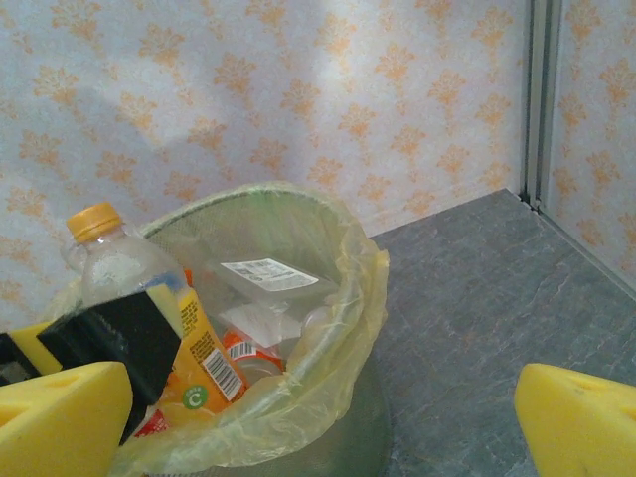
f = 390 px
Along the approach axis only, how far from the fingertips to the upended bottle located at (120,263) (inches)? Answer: 5.8 in in the pointing direction.
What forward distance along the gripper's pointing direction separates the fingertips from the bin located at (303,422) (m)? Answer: Close to 0.073 m.
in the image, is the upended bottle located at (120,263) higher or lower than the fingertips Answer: In the image, the upended bottle located at (120,263) appears higher than the fingertips.
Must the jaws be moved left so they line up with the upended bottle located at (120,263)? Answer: Yep.
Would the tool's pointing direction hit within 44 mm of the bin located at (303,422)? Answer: Nope.
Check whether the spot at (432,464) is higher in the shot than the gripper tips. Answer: Nope.
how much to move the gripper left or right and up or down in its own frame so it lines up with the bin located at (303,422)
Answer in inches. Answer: Shift 0.4 in left and 4.3 in down.
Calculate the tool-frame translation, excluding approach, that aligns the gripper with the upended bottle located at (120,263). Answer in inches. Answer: Go 5.1 in left and 2.1 in down.
